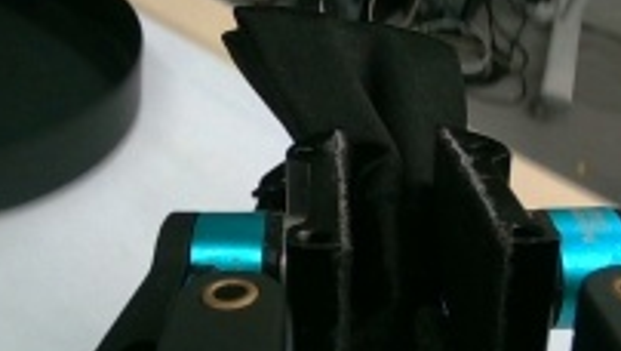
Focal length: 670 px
From the lens, the folded black fabric at column 348, row 63 is about 13.0 centimeters away.
Between the point at column 391, row 183 and the point at column 505, row 103, the object deeper in the scene is the point at column 505, row 103.
Between the point at column 407, row 4 and the point at column 564, row 229, the one more in the foreground is the point at column 564, row 229.
Depth comparison of the point at column 170, row 284 and the point at column 222, row 84: the farther is the point at column 222, row 84.
From the viewpoint of this photo, the point at column 189, row 238 is 8.3 centimeters away.
